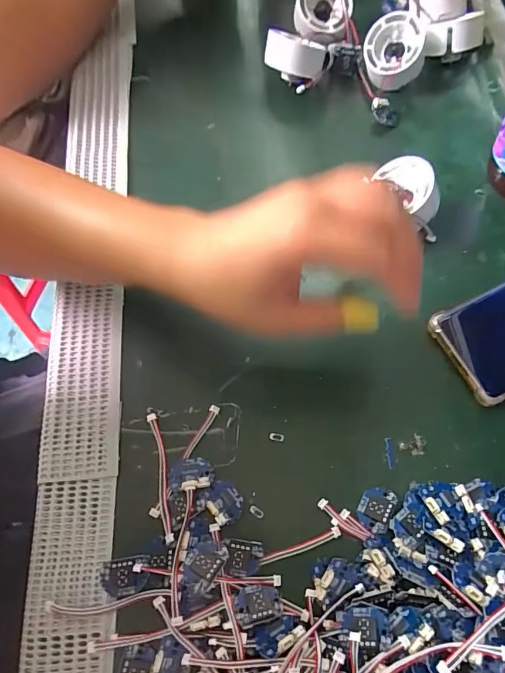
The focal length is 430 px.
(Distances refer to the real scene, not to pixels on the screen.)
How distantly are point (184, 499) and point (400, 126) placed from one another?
388 mm

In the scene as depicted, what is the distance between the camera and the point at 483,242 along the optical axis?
35.5 cm

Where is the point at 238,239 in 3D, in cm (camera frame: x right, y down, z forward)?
(-0.5, -4.4, 22.1)

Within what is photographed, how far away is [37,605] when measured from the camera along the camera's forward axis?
255 millimetres

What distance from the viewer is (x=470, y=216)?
37.4 cm

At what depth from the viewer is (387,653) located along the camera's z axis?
20.2cm

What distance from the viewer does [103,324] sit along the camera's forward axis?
13.48 inches

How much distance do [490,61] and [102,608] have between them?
1.857ft

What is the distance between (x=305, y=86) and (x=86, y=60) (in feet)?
0.71

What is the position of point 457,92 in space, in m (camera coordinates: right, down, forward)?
(0.203, -0.229, 0.434)

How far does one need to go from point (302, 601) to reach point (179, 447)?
0.431ft

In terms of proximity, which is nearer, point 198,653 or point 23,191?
point 198,653

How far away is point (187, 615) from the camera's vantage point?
0.24 meters

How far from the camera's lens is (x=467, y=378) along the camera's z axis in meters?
0.29

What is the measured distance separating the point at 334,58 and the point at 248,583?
18.98 inches

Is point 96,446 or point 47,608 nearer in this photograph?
point 47,608

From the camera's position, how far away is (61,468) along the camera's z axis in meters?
0.30

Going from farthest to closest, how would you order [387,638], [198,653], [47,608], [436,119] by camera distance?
[436,119] > [47,608] > [198,653] > [387,638]

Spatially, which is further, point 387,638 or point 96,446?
point 96,446

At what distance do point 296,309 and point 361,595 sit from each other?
0.17 meters

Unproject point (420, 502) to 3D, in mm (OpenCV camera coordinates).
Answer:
(111, 110, 253)

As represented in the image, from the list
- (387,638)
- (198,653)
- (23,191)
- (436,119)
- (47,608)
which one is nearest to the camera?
(387,638)

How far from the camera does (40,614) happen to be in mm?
253
